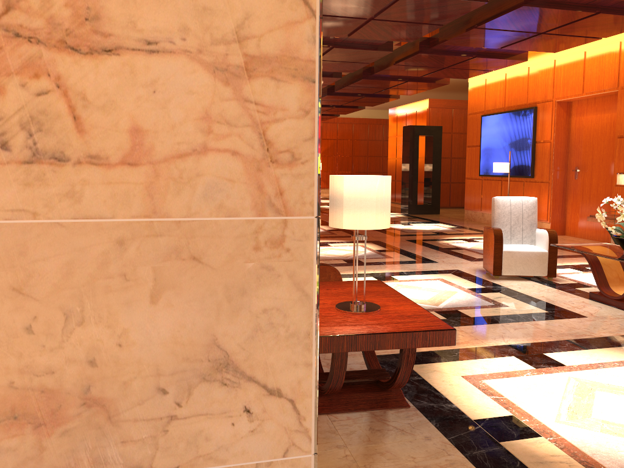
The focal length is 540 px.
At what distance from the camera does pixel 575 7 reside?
6.72 meters

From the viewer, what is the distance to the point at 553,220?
1072 centimetres

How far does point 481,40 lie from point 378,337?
23.0ft

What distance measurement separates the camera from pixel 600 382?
3341 millimetres

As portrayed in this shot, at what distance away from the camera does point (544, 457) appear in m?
2.47

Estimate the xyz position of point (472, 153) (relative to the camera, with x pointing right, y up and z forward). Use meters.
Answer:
(3.99, 1.45, 13.41)

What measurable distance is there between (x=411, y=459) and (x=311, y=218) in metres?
1.65

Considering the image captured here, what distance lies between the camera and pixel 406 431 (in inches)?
106

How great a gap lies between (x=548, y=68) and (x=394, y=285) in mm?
6979

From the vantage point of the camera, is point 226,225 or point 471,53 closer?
point 226,225

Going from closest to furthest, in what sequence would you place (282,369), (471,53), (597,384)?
(282,369) → (597,384) → (471,53)

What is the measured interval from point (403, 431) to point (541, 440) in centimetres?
66

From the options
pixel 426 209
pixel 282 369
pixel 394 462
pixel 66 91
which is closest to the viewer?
pixel 66 91

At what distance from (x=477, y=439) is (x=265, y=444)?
66.7 inches

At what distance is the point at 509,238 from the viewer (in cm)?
677

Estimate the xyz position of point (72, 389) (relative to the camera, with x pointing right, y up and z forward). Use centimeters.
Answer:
(-53, -39, 120)

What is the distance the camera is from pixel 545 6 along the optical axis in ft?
21.7

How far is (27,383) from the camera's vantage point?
117 cm

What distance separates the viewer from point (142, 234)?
1205 millimetres

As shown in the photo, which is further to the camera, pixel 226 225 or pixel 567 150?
pixel 567 150

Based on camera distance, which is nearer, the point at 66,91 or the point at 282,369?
the point at 66,91

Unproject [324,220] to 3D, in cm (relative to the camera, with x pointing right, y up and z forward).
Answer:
(31, -21, 1321)

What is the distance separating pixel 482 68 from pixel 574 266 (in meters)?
4.88
